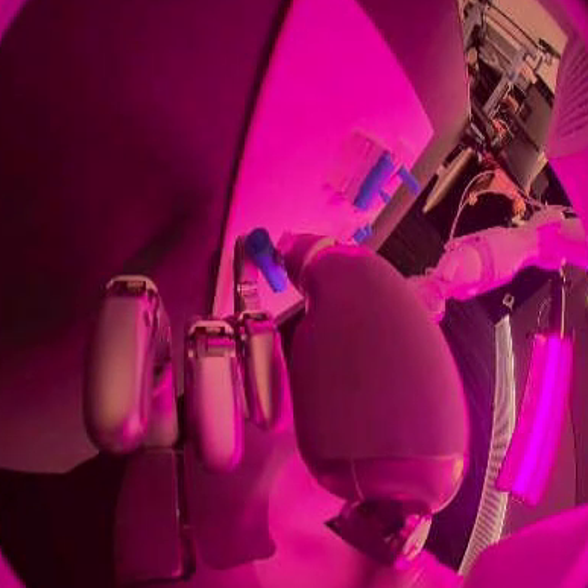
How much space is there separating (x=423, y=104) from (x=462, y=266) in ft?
0.903

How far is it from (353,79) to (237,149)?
0.096 meters

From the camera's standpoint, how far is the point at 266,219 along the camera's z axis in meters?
0.174

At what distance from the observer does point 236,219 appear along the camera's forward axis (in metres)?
0.148

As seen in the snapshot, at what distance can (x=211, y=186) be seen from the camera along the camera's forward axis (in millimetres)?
118

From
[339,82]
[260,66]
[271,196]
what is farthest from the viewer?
[271,196]

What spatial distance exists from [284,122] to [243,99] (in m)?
0.032

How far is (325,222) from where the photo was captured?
25.6 centimetres

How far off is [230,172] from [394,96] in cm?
17.4

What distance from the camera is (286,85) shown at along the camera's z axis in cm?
9.4

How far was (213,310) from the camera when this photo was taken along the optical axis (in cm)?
21.3

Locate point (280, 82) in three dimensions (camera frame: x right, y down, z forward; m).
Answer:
(-0.007, -0.094, 0.091)

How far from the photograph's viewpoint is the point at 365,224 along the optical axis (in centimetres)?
37.7

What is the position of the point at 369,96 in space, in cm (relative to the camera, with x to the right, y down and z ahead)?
(6.6, -13.5, 13.7)

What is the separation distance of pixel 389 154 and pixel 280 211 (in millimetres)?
130

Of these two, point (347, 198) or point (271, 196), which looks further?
point (347, 198)

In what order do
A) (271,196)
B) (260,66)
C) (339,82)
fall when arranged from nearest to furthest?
(260,66) < (339,82) < (271,196)

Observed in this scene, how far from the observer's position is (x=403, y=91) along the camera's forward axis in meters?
0.157

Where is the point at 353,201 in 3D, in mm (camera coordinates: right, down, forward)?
(68, -84, 219)

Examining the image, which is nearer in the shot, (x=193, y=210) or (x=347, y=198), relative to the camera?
(x=193, y=210)

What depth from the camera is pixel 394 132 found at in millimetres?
203

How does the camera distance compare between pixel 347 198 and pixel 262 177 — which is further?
pixel 347 198
